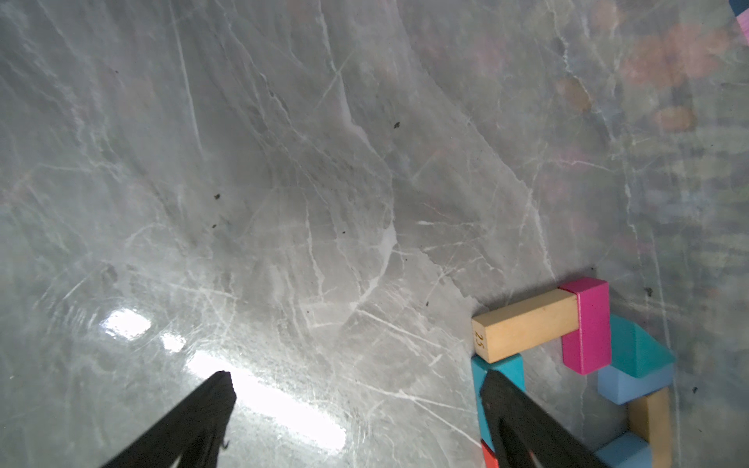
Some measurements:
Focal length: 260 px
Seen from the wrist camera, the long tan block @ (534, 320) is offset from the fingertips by 114 millimeters right.
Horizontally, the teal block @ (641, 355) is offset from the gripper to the right.
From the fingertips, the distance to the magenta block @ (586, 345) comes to 187 millimeters.
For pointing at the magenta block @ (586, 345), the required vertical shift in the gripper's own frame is down.
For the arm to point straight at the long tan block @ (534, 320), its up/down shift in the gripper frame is 39 millimeters down.
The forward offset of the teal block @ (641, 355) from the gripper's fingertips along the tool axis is 64 millimeters.
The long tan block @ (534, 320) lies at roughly 175 millimeters from the camera.
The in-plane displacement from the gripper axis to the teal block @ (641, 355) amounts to 192 millimeters right and 64 millimeters down.
